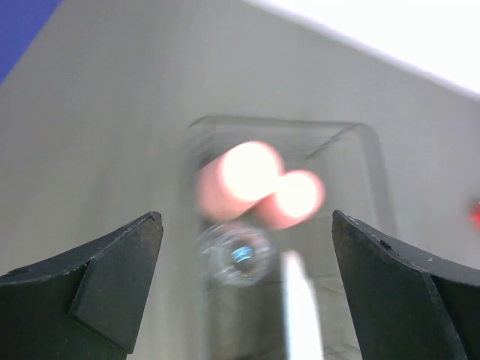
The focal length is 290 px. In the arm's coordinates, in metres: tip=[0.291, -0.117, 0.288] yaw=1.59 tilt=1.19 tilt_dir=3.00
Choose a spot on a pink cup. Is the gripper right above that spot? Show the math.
Pink cup: at (242, 176)
Going straight down, the gripper lands at: (174, 249)
Error right in the picture ≈ 0.044 m
Error up in the picture ≈ 0.065 m
Picture right, in the arm's axes = (cos(yaw), sin(yaw)) = (cos(1.59), sin(1.59)) = (-0.019, 1.000)
Picture up, in the arm's axes = (-sin(yaw), cos(yaw)) = (-1.000, -0.019)
Move = error right × picture right + error up × picture up = 0.044 × (-0.019, 1.000) + 0.065 × (-1.000, -0.019) = (-0.066, 0.043) m
Target = tip + move = (0.291, -0.117) + (-0.066, 0.043) = (0.225, -0.074) m
Distance to move = √((-0.066)² + 0.043²) = 0.079 m
Lined up (within 0.02 m)? 0.079 ≥ 0.02, so no
